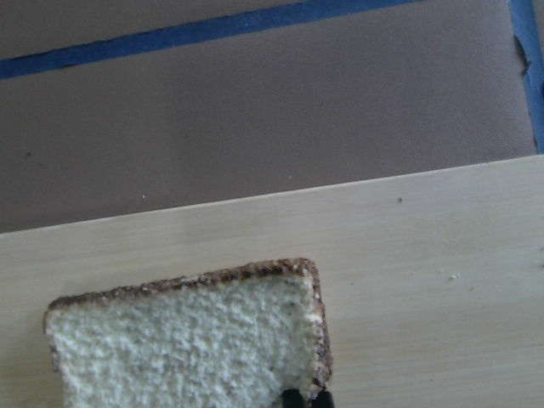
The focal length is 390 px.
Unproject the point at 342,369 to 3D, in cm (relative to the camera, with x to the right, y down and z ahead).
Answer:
(2.8, 6.7, 15.9)

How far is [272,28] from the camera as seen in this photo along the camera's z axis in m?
0.18

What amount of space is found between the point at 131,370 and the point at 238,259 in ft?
0.19

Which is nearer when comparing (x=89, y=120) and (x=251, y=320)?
(x=251, y=320)

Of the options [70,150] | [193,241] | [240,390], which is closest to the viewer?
[240,390]

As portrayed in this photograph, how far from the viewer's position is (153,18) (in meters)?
0.19

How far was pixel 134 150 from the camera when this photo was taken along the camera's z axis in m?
0.19

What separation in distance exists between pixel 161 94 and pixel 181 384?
128mm

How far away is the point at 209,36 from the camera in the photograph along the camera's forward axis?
0.19 metres

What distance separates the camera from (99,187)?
7.37 inches

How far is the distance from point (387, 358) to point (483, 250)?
58mm

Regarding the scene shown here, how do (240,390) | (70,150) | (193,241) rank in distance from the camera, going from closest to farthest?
1. (240,390)
2. (193,241)
3. (70,150)

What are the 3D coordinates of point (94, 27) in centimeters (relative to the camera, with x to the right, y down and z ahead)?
(-8.7, -8.6, 19.2)

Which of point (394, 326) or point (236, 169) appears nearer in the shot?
point (394, 326)

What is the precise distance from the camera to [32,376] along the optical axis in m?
0.17

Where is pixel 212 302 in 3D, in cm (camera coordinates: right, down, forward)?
(-2.3, 3.8, 15.1)

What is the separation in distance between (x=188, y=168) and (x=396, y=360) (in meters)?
0.12

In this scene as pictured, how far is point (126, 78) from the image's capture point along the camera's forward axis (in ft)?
0.62

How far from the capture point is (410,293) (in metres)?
0.16

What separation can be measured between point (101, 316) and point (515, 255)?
16.6 cm

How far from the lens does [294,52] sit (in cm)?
18.4

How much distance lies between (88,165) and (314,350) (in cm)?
13.4

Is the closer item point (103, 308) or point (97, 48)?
point (103, 308)
